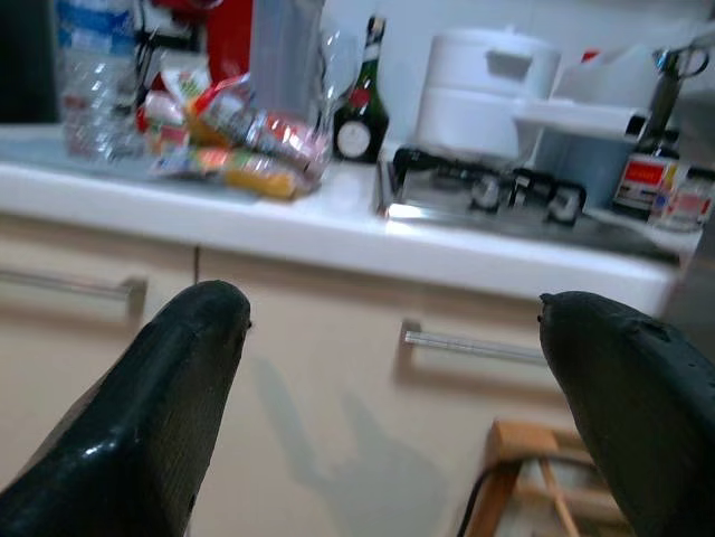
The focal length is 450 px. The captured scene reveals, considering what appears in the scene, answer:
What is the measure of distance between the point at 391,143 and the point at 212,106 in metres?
0.528

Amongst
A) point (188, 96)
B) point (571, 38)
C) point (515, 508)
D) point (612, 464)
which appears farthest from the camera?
point (571, 38)

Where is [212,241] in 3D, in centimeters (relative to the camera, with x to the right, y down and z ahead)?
(-12.3, -1.9, 39.3)

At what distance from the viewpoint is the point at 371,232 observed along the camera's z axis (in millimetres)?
379

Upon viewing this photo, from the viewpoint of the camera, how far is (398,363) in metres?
0.427

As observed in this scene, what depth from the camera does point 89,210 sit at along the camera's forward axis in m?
0.392

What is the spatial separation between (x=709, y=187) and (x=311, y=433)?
25.71 inches

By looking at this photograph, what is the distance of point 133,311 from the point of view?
429 millimetres

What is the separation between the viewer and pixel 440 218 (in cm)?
40.3

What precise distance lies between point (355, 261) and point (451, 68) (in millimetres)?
410

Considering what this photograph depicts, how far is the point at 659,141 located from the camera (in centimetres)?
73.4

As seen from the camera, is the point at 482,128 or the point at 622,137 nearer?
the point at 622,137

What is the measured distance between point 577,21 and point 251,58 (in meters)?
0.619

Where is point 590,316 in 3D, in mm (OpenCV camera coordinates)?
(44, 10, 85)

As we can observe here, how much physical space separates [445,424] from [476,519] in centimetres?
10.7

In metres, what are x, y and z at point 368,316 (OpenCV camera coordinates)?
(0.012, 0.048, 0.415)

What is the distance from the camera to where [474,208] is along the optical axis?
42.5 cm

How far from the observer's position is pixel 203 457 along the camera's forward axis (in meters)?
0.079

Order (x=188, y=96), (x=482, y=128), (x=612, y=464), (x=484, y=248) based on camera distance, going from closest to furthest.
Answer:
1. (x=612, y=464)
2. (x=484, y=248)
3. (x=188, y=96)
4. (x=482, y=128)

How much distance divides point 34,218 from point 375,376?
341mm

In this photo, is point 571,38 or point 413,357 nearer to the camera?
point 413,357

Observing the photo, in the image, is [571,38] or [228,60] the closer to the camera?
[228,60]

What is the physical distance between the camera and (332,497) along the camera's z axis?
488 millimetres
